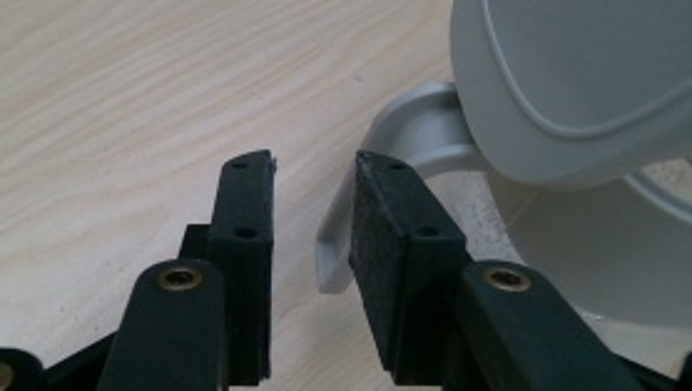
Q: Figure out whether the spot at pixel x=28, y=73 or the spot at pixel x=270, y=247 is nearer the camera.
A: The spot at pixel x=270, y=247
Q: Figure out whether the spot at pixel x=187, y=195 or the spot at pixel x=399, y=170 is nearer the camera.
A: The spot at pixel x=399, y=170
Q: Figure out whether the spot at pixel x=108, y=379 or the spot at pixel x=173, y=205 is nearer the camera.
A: The spot at pixel x=108, y=379
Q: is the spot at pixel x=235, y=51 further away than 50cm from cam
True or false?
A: False
